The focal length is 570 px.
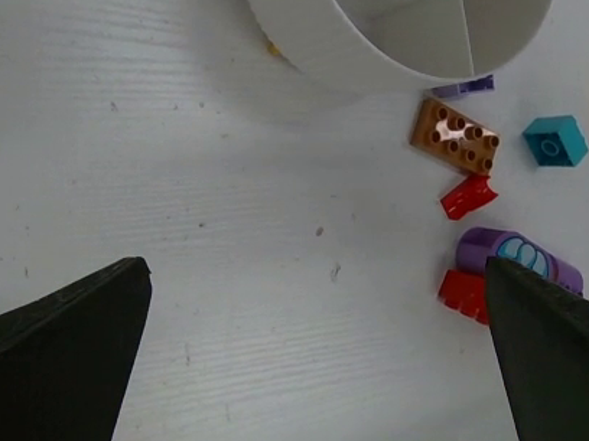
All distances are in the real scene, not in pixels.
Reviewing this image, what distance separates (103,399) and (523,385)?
9.1 centimetres

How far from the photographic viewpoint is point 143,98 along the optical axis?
283 mm

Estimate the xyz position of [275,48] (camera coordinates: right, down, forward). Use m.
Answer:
(-0.010, -0.095, 0.309)

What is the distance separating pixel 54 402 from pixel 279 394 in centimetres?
23.8

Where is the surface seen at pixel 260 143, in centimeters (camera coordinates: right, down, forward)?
(-1.8, -4.2, 31.2)

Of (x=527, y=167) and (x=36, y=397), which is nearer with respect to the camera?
(x=36, y=397)

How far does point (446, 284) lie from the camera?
375mm

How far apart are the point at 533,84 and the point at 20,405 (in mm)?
395

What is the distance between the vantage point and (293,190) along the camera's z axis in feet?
1.061

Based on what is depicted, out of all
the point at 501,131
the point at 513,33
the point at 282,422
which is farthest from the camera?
the point at 501,131

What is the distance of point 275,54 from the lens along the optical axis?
310mm

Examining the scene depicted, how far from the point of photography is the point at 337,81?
28.1cm

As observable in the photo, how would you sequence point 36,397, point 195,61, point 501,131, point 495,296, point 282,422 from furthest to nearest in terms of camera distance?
1. point 501,131
2. point 282,422
3. point 195,61
4. point 495,296
5. point 36,397

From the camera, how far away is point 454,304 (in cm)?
37.0

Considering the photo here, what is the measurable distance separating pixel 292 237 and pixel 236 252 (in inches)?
1.36

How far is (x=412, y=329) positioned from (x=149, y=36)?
23.8 cm

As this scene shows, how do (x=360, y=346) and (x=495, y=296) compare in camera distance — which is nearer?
(x=495, y=296)

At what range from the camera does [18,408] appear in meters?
0.094

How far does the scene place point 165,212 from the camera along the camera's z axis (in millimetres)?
294

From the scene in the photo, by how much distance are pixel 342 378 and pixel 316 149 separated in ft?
0.465

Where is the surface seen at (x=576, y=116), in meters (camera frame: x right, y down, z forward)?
(0.219, -0.081, 0.421)

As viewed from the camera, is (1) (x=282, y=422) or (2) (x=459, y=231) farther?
(2) (x=459, y=231)

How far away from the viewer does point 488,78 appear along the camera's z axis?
35.2 centimetres
